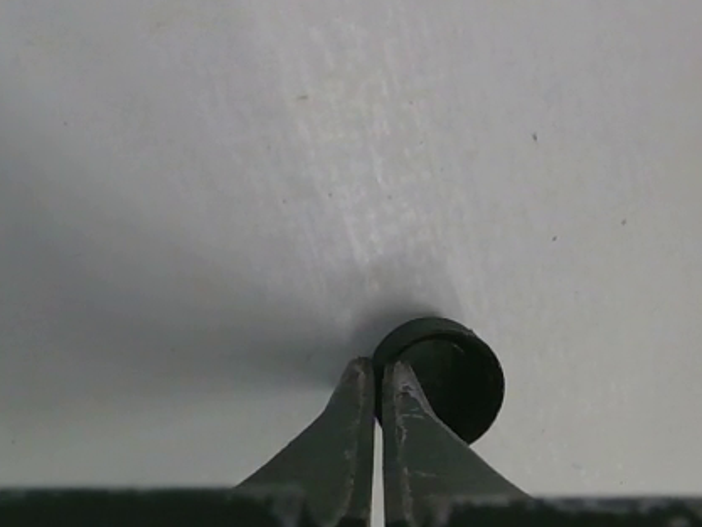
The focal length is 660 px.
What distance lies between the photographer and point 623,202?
0.168m

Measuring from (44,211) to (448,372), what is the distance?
0.092 meters

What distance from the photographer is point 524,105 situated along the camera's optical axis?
0.151 meters

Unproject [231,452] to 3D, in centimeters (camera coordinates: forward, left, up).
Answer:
(14.6, 2.6, -4.2)

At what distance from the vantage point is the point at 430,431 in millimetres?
100

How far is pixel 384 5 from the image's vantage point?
134 millimetres

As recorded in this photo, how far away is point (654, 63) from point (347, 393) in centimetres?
11.3

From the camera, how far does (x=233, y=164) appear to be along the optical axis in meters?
0.131

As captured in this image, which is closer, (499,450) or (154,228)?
(154,228)

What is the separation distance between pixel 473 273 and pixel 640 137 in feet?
0.186

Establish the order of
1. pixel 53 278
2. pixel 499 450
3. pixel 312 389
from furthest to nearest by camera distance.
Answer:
pixel 499 450, pixel 312 389, pixel 53 278

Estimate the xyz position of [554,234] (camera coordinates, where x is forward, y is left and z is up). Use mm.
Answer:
(162, -51, 7)

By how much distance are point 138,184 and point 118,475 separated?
2.40 inches

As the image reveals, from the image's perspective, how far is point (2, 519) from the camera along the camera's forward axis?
35 mm

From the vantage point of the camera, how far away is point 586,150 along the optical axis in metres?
0.160

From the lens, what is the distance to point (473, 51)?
14.3 centimetres

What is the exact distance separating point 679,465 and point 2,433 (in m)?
0.191

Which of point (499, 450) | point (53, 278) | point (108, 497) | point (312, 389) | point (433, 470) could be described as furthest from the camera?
point (499, 450)

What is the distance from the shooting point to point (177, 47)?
0.403 ft

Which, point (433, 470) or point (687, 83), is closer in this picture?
point (433, 470)

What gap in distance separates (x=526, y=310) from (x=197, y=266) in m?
0.082

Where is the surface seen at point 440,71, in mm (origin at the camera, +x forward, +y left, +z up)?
(142, -19, 41)
